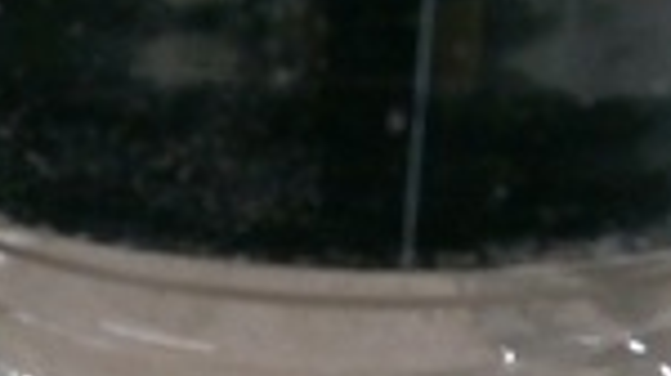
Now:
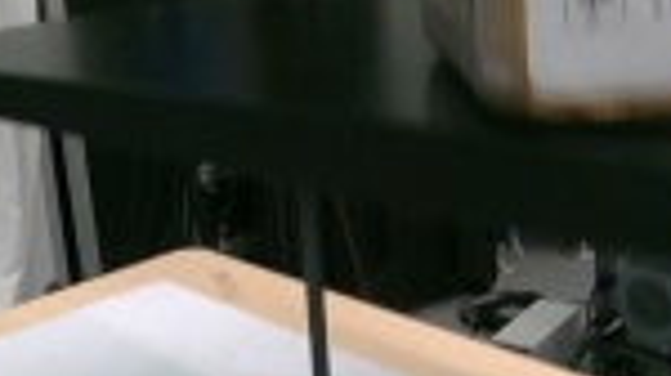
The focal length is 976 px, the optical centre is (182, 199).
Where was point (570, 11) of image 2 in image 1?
out of view
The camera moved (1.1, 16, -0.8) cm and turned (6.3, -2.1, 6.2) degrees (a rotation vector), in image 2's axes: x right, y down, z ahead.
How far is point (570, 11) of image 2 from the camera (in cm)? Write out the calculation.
In image 1: out of view, so can't triangulate
Depth: about 13.9 cm
